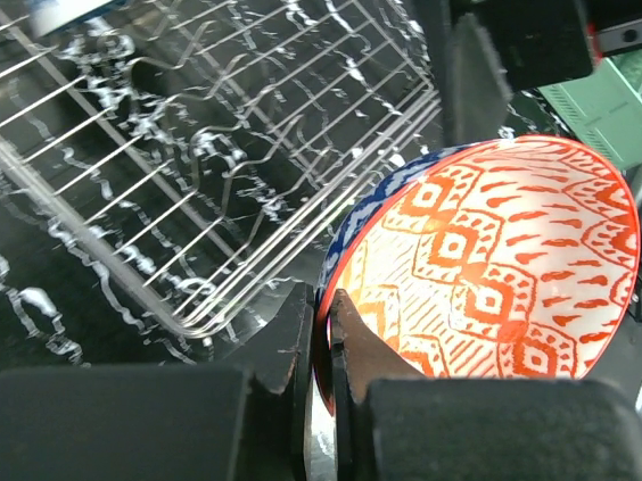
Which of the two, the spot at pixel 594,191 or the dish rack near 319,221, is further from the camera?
The dish rack near 319,221.

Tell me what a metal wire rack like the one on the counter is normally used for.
It is normally used for holding dishes while they drain and dry.

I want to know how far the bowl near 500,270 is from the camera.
0.179 metres.

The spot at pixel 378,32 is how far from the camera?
0.514 metres.

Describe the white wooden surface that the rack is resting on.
The surface isn't white wood; it is black with white marble-like veins.

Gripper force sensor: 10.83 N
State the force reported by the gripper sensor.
10.83 N

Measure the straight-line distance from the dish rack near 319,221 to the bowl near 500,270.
0.254 metres.

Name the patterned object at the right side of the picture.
It is a bowl with an orange-red and white pattern inside.

